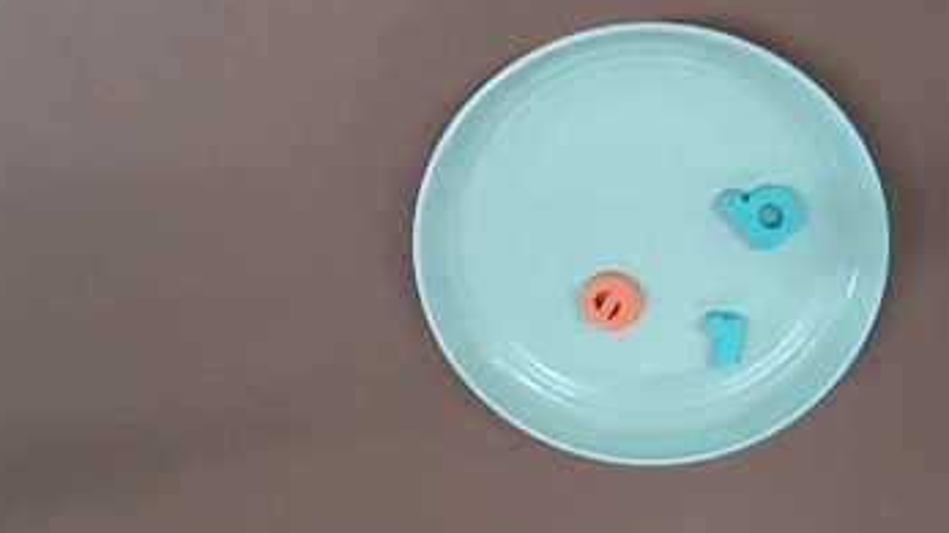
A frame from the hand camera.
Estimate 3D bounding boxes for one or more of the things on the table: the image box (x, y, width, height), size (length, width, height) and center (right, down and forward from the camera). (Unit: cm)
- light green plate: [413, 22, 476, 443], [19.4, 19.2, 2.0], [7.6, -0.5, 45.3] cm

